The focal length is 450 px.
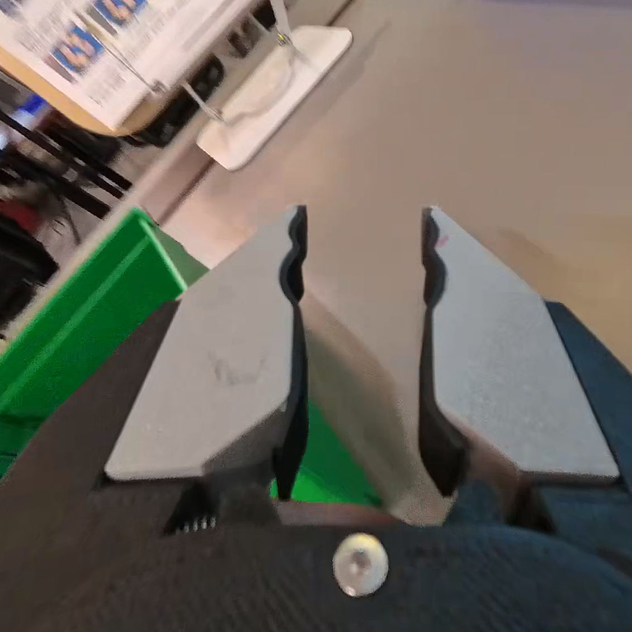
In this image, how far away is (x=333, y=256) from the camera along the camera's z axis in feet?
1.17

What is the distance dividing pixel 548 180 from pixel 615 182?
1.51 inches

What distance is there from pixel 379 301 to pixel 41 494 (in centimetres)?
25.4

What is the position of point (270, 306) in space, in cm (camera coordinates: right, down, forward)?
(-0.9, -0.3, 9.4)

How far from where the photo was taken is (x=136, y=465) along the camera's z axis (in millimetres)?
70

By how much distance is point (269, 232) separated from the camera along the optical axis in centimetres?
11.7

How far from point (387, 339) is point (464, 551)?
0.24m

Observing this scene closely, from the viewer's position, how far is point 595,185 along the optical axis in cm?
23.8

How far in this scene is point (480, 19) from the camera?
36.5cm

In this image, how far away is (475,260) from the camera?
0.332 ft

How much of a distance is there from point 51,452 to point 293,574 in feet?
0.14

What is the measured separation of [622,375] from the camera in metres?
0.07

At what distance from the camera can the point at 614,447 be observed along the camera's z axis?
0.07 metres

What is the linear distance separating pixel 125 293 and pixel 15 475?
35.7 cm

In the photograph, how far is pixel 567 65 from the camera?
0.927 feet

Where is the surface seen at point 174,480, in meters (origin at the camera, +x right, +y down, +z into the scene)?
(-0.019, 0.022, 0.069)

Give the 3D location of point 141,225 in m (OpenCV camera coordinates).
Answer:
(-0.142, -0.078, 0.383)
